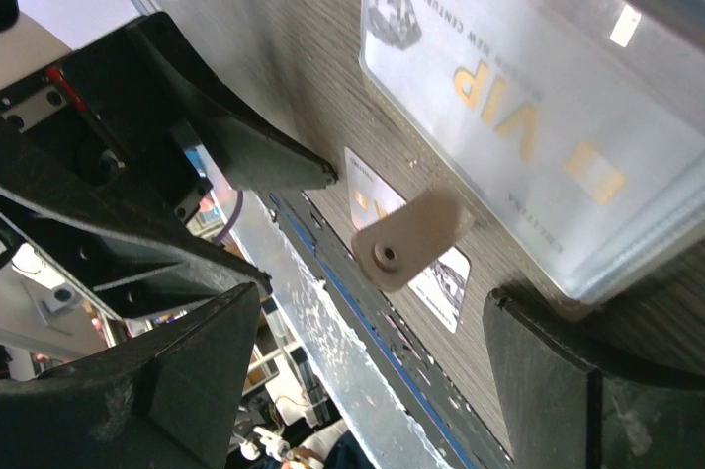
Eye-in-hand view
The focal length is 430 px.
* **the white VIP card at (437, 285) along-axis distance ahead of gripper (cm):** 2.2
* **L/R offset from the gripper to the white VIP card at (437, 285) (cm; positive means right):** 2.8
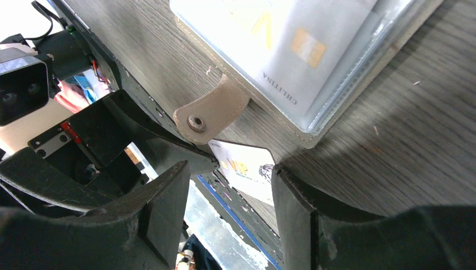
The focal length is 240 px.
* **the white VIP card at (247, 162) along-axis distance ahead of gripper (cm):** 1.9
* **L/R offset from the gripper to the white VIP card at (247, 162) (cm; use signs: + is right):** 1.2
